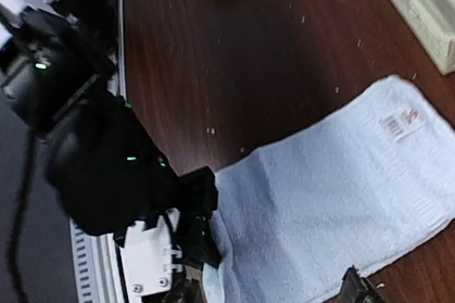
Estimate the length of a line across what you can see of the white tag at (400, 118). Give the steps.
Actual span ≈ 2.8 cm
Edges: (396, 110), (409, 133)
Apparent span = √((409 − 396)² + (133 − 110)²) = 26 px
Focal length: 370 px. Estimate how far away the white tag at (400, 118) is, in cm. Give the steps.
Distance from the camera = focal length × actual span ÷ apparent span = 370 × 2.8 ÷ 26 = 39.8 cm
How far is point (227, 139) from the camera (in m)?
0.445
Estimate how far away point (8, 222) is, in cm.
50.7
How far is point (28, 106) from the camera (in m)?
0.233
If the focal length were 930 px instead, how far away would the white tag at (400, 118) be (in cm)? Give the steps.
Distance from the camera = focal length × actual span ÷ apparent span = 930 × 2.8 ÷ 26 = 100.2 cm
